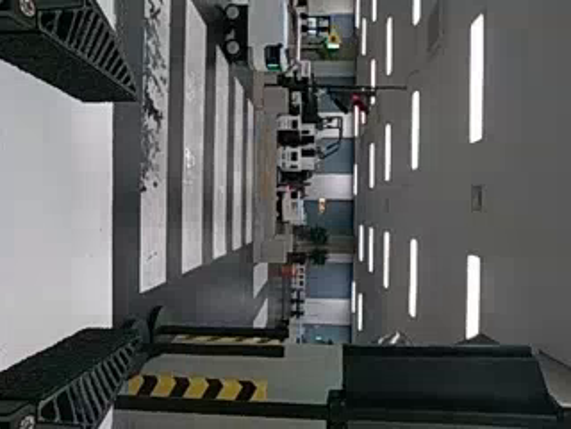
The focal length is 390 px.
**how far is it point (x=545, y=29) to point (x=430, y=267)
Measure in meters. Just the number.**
3.374

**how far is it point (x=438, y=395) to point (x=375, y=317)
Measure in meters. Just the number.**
8.710

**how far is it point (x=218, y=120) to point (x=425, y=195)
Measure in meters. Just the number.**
3.334

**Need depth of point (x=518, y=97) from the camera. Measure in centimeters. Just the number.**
316.1

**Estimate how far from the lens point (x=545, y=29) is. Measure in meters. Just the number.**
2.821

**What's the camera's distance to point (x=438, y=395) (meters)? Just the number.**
1.389

